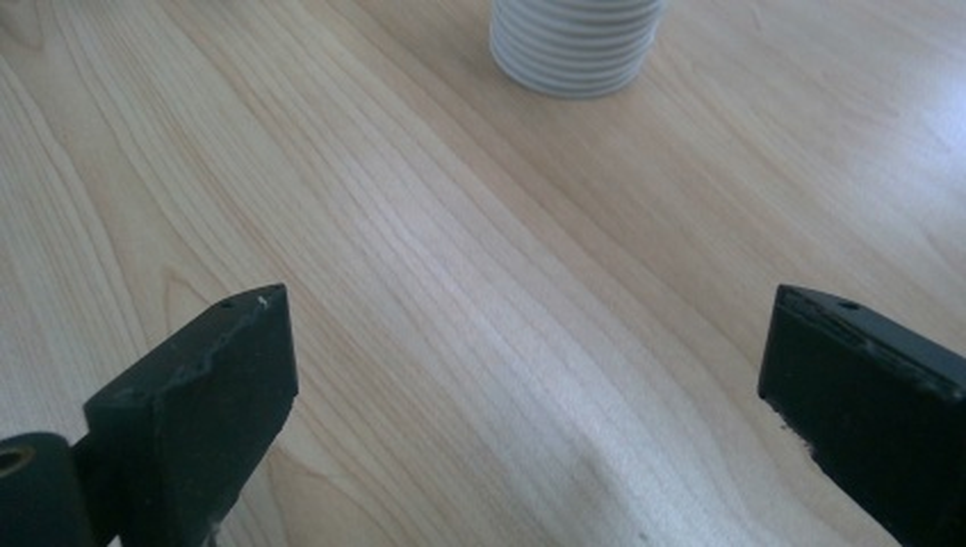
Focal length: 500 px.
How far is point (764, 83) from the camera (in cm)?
22.6
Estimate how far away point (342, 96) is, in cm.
20.9
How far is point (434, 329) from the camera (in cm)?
16.1
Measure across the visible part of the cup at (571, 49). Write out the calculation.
True size ≈ 6.7 cm
Endpoints: (490, 49), (648, 49)
Size in pixels = 648 - 490 = 158 px
